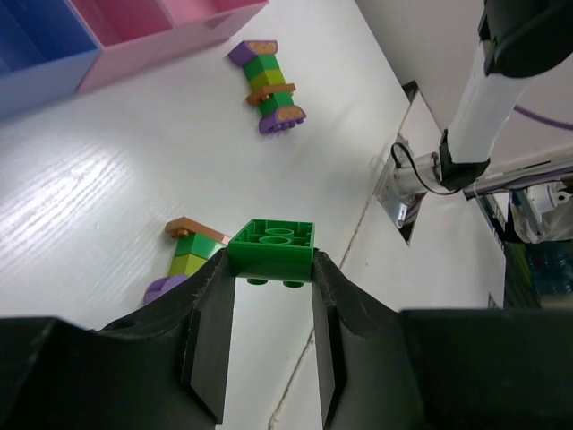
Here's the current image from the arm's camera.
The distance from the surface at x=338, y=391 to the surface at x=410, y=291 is 59.2 centimeters.
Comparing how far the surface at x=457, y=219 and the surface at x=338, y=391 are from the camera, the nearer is the surface at x=338, y=391.
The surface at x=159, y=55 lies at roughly 33.8 centimeters from the camera.
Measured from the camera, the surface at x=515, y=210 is 156.6 centimeters away.
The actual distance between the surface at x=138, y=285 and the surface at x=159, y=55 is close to 21.8 centimeters.
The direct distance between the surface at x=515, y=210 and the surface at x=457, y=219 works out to 93.1 centimeters.
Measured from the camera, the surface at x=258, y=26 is 48.6 centimeters away.
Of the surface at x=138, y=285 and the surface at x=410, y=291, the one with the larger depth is the surface at x=410, y=291.
